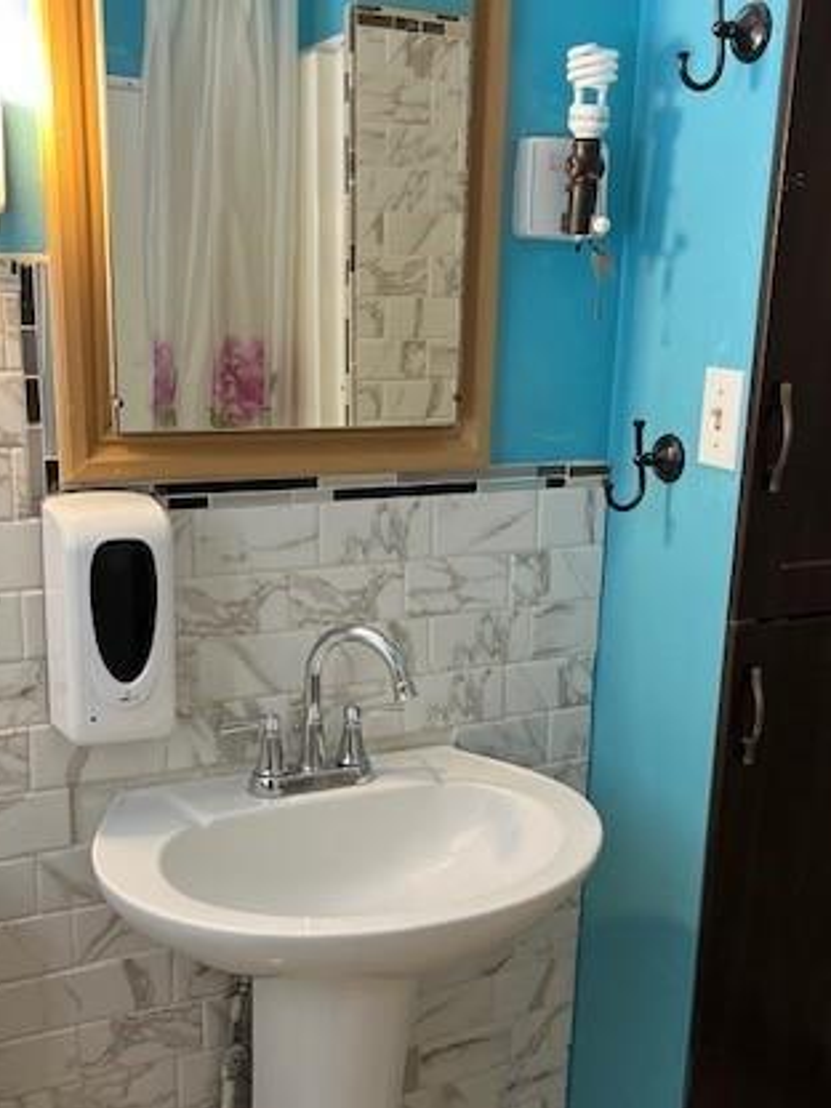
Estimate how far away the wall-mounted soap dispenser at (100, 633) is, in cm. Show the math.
Edge pixels: (106, 490), (112, 743)
Actual size: about 28.3 cm
Size in the image = sqrt((112 - 106)^2 + (743 - 490)^2) = 253 px
Focal length: about 1270 px
Distance = focal length * actual size / size in the image = 1270 * 28.3 / 253 = 142.1 cm
